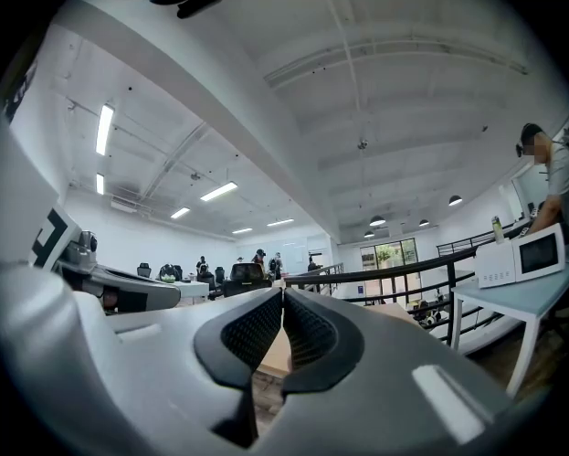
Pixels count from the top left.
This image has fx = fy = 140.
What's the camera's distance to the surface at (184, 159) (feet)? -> Approximately 9 feet
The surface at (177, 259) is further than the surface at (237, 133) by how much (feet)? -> Approximately 13 feet
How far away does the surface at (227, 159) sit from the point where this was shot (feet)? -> Approximately 10 feet
